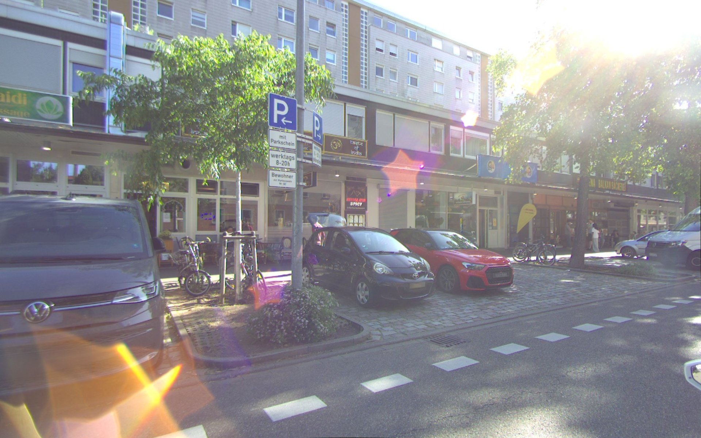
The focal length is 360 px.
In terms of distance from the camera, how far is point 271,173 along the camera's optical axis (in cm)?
461

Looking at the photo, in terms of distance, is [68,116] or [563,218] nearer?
[68,116]

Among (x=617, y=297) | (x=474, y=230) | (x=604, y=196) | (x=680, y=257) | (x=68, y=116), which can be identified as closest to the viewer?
(x=617, y=297)

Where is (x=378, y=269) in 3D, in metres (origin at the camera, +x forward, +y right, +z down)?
(6.85, 0.48, 0.87)

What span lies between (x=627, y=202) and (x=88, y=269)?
120ft

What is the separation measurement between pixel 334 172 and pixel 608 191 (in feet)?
65.5

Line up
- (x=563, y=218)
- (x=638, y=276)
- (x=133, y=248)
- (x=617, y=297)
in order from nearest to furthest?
(x=133, y=248) → (x=617, y=297) → (x=638, y=276) → (x=563, y=218)

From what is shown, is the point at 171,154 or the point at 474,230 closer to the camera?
the point at 171,154

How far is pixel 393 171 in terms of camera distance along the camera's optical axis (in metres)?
15.0

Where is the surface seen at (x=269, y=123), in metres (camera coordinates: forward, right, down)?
(4.62, -1.07, -1.22)

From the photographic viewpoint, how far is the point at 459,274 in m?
7.94

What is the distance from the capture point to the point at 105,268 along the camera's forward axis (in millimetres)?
3380

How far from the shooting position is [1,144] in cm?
986

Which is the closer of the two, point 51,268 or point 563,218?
point 51,268

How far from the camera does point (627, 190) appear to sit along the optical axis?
29.9 m

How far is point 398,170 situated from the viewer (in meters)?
14.5

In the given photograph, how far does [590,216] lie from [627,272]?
56.9 feet

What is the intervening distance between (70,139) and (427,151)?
1418cm

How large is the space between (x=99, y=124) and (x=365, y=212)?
10.1 metres

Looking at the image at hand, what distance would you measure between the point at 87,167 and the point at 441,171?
42.2 ft

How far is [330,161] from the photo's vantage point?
1287cm

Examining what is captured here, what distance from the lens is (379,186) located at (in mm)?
16499

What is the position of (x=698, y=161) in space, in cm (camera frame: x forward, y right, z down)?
(1857, 1782, -301)
